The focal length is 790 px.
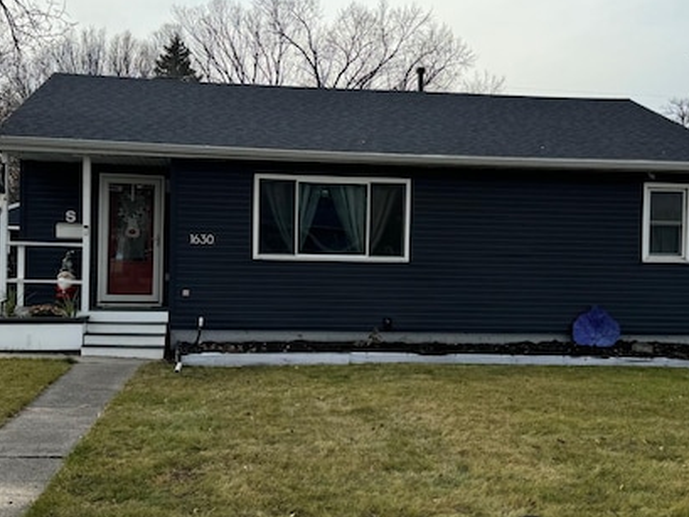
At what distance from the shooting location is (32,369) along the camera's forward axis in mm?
9147

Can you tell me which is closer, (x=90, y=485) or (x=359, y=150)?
(x=90, y=485)

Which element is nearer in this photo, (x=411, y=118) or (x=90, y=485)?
(x=90, y=485)

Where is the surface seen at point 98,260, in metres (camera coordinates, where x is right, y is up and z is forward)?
(-3.76, -0.03, 12.13)

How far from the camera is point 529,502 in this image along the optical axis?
456cm

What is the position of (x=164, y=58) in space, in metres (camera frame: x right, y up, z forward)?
(-9.78, 10.86, 43.34)

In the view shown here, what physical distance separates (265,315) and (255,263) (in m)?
0.76

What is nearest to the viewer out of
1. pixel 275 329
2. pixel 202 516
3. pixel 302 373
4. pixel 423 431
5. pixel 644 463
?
pixel 202 516

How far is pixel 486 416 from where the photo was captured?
23.2 feet

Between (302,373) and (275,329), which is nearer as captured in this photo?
(302,373)

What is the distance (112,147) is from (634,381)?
729cm

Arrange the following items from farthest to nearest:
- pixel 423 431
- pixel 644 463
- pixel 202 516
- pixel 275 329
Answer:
1. pixel 275 329
2. pixel 423 431
3. pixel 644 463
4. pixel 202 516

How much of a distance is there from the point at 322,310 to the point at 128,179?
366cm

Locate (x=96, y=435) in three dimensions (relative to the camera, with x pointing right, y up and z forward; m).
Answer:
(-1.92, -1.37, 6.12)

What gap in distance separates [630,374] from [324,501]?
6.53 metres

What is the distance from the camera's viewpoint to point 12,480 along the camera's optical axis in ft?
16.3

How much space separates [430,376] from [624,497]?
4766 mm

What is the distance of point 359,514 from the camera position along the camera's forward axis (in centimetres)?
433

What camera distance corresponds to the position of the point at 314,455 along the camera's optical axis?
5.60 meters

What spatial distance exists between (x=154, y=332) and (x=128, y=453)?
5.46 meters

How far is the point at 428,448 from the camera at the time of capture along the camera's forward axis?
19.3 feet

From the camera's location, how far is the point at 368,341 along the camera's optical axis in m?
11.4

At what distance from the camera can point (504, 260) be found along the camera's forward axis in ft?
38.6
